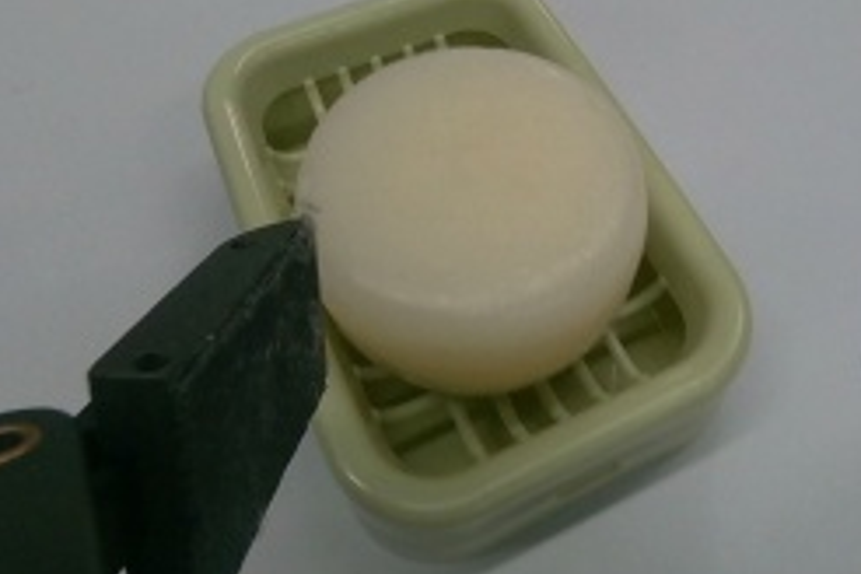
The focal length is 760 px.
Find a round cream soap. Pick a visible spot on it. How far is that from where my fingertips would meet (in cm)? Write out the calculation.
Where the fingertips would meet: pixel (579, 271), depth: about 11.4 cm
Round cream soap: pixel (470, 176), depth: about 13.8 cm
Forward = object depth - fingertip depth = 13.8 - 11.4 = 2.4 cm
Right of the fingertips: about -1.8 cm
Down from the fingertips: about -1.6 cm
Straight-line distance = sqrt(forward^2 + right^2 + down^2) = sqrt(2.4^2 + (-1.8)^2 + (-1.6)^2) = 3.4 cm
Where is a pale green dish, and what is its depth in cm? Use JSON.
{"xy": [456, 502], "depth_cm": 12.6}
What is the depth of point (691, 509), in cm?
15.5
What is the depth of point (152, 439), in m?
0.07
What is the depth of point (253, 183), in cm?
15.7
